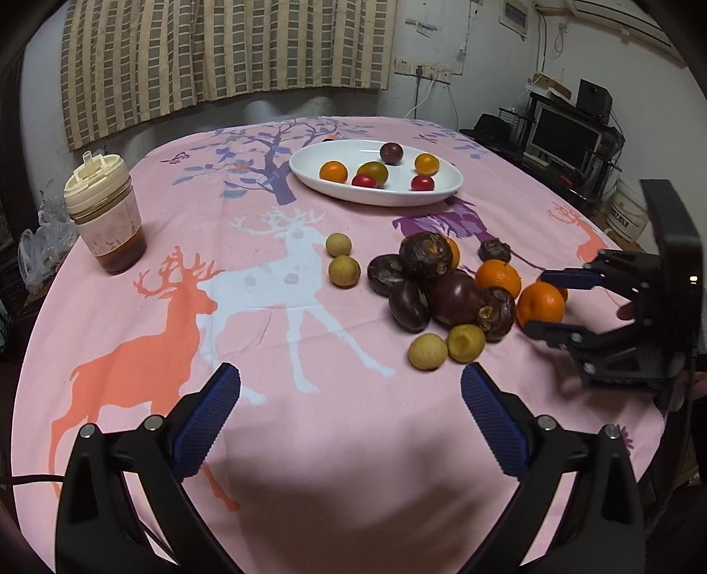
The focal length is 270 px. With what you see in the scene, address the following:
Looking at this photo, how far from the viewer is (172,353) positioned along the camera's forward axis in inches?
6.49

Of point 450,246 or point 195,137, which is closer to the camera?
point 450,246

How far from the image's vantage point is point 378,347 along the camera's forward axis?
18.6cm

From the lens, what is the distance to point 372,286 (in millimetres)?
224

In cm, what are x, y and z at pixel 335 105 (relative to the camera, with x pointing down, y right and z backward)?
(-82.2, -6.6, -100.5)

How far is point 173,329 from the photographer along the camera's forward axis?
0.588 ft

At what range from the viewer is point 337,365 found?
17.3 centimetres

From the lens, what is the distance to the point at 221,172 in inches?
15.47

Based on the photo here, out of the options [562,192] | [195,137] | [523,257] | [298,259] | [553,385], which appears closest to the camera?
[553,385]

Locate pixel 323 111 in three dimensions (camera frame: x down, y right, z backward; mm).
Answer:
(-794, -118, -1008)

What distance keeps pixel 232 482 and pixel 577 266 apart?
43.3cm

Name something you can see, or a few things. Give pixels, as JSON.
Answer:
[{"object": "white bucket", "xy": [627, 217]}, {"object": "jar", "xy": [106, 213]}]

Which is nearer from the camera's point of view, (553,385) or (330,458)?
(330,458)

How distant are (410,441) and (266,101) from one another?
121.5 cm

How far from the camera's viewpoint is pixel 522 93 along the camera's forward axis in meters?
1.090

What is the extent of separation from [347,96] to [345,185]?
1037 mm

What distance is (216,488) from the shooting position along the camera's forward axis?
0.354 ft

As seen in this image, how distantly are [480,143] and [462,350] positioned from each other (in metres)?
1.395
